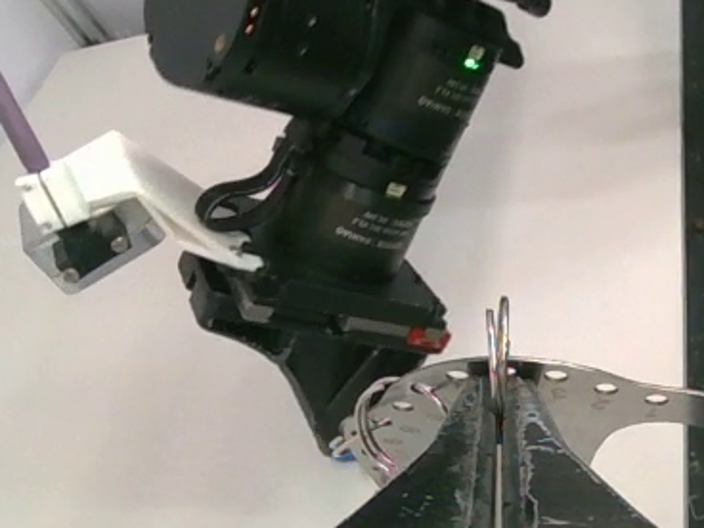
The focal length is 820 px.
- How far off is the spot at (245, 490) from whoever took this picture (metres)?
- 0.52m.
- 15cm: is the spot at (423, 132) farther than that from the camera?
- Yes.
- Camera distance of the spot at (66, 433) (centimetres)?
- 63cm.
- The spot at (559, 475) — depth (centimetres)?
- 9cm.
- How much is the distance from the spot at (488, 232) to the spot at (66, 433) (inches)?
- 13in.
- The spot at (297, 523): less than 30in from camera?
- Yes.
